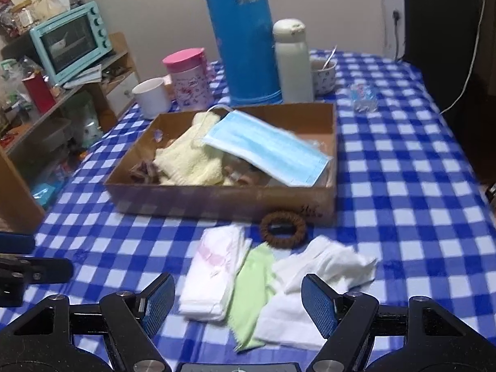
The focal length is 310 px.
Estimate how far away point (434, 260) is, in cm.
30.7
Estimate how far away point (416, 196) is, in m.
0.382
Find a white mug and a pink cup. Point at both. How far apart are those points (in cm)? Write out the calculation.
White mug: at (151, 97), depth ~ 67.0 cm
Pink cup: at (188, 79), depth ~ 63.3 cm
Gap across the image ~ 9.7 cm
Depth gap = 67.0 - 63.3 = 3.7 cm
Distance = sqrt(gap across the image**2 + depth gap**2) = sqrt(9.7**2 + 3.7**2) = 10.4 cm
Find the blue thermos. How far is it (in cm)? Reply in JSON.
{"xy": [243, 30], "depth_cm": 52.0}
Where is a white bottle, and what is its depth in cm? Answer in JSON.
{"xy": [292, 58], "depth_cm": 52.8}
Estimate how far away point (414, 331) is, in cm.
6.5
